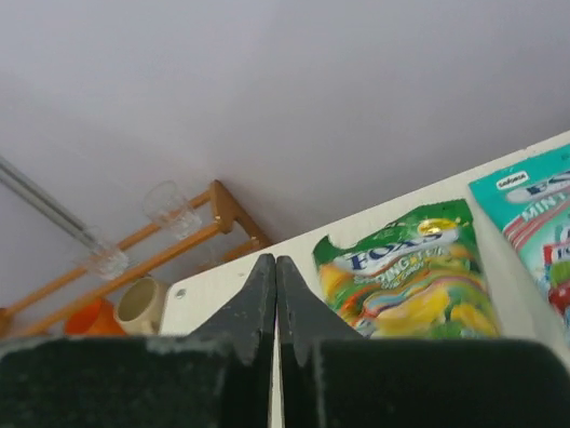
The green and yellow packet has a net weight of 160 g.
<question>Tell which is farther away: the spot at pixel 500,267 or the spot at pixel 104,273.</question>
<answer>The spot at pixel 104,273 is further.</answer>
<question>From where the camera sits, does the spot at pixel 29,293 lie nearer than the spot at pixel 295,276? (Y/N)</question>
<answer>N</answer>
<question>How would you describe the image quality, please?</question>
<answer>Slightly blurry and soft, dimly lit.</answer>
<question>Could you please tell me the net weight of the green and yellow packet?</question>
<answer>The green and yellow packet has a net weight of 160 g.</answer>
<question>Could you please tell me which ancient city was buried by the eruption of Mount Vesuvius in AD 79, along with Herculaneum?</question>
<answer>Pompeii was buried by that eruption, along with Herculaneum.</answer>
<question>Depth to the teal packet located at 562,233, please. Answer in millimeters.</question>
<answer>Maybe 267 millimeters.</answer>
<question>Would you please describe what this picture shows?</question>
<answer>A dark gripper points towards a white surface with two colourful packets on it, beside a wooden rack with glasses and cups, in front of a plain pale wall.</answer>
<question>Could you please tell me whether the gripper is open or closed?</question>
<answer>The gripper looks closed, with its two fingers almost touching.</answer>
